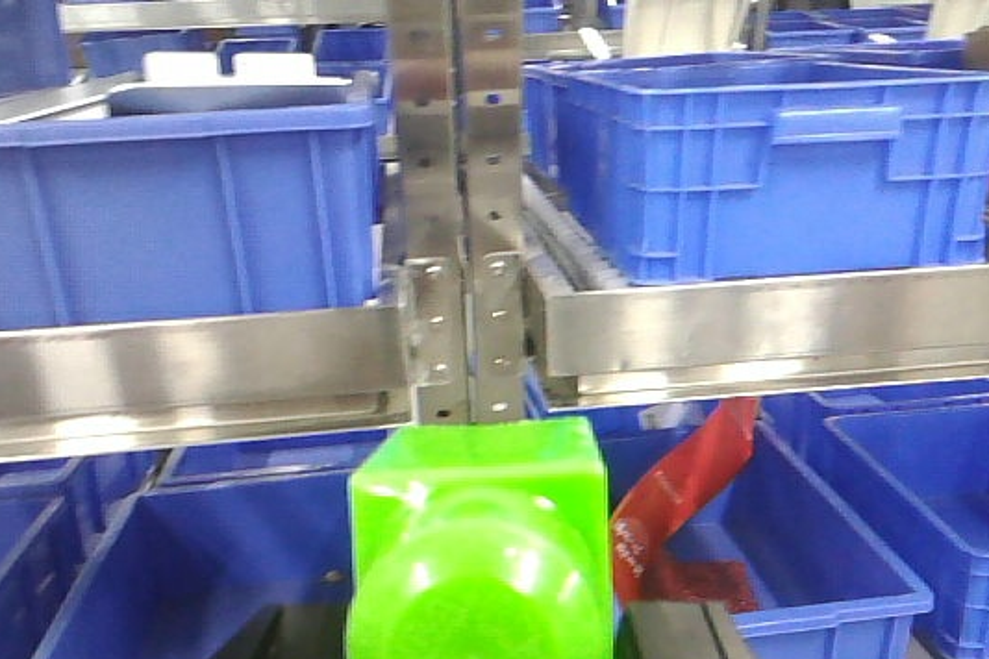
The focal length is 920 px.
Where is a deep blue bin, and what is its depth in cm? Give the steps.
Pixel: (154, 217)
Opposite edges: (138, 118), (150, 319)
Apparent span = sqrt((150 - 138)^2 + (319 - 118)^2) = 201 px
Actual span: about 15.5 cm
Distance = focal length * actual span / apparent span = 920 * 15.5 / 201 = 70.9 cm
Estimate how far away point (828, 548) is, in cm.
133.2
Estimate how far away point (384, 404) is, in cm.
74.9
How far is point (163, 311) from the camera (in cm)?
71.6
